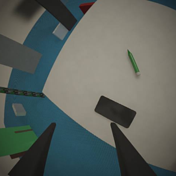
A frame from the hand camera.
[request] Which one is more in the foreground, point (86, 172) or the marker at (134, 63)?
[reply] The marker at (134, 63)
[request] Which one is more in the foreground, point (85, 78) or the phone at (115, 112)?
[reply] The phone at (115, 112)
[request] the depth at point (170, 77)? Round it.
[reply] 23 centimetres
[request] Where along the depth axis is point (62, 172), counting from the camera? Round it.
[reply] 115 centimetres
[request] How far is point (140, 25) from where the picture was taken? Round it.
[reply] 30 centimetres
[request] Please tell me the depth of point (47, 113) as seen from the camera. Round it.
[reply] 143 centimetres
